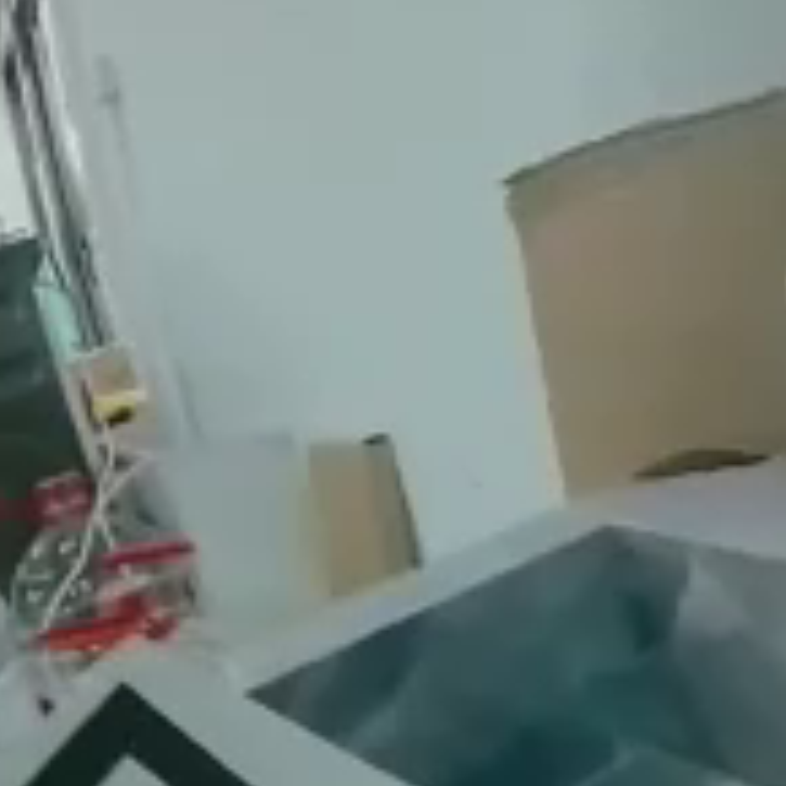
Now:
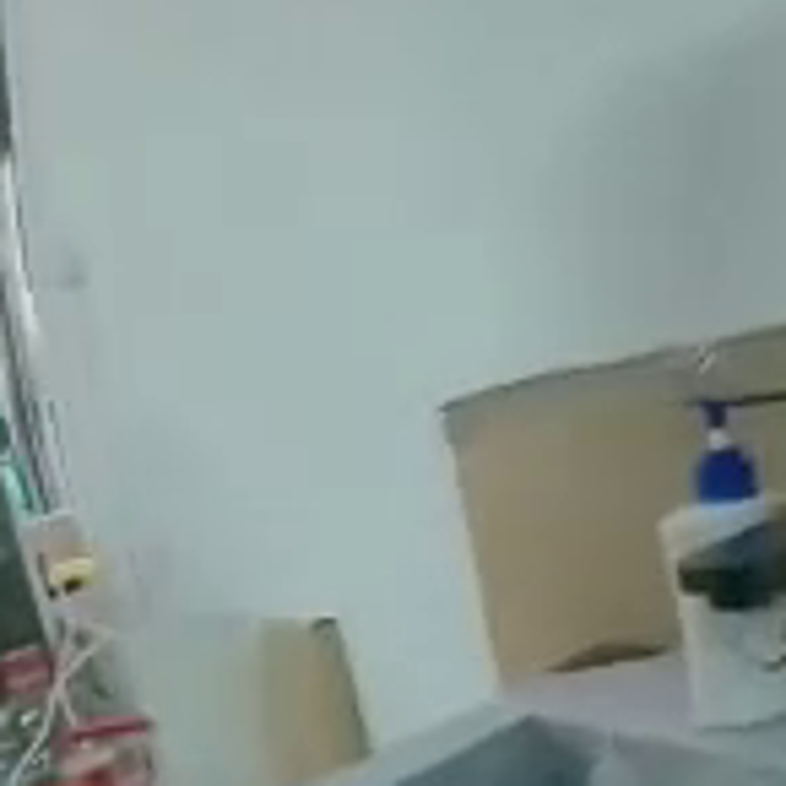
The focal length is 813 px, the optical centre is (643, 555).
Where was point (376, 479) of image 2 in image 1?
[431, 274]
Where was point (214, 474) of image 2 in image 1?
[259, 284]
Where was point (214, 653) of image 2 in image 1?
[259, 474]
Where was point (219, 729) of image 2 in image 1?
[263, 550]
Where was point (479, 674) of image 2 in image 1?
[545, 487]
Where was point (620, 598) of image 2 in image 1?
[717, 400]
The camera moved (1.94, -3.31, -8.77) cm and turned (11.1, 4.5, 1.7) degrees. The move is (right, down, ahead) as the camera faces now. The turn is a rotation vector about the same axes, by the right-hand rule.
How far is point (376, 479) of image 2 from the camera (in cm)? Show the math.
Match in image 1: (431, 274)
Lens distortion: too large to triangulate
Depth by eye ≈ 84.9 cm
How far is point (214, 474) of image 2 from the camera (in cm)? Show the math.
Match in image 1: (259, 284)
Lens distortion: too large to triangulate
Depth by eye ≈ 111.8 cm
